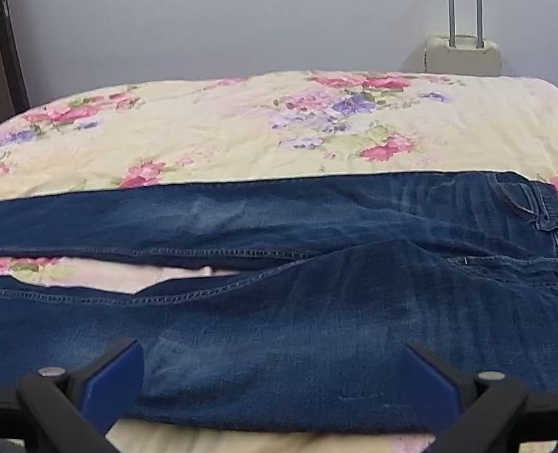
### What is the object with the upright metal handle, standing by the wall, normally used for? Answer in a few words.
Carrying belongings when travelling

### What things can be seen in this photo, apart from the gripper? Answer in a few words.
Jeans, floral-covered bed, suitcase, wall

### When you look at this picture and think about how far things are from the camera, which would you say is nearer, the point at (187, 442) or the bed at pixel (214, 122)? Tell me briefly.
The point at (187, 442), I think.

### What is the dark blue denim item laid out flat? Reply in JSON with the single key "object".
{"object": "jeans"}

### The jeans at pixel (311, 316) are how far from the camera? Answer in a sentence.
It's about 47.0 cm away.

